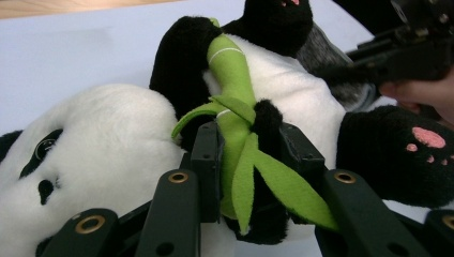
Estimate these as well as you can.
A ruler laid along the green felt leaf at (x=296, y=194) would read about 4cm.
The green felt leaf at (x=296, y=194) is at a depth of 7cm.
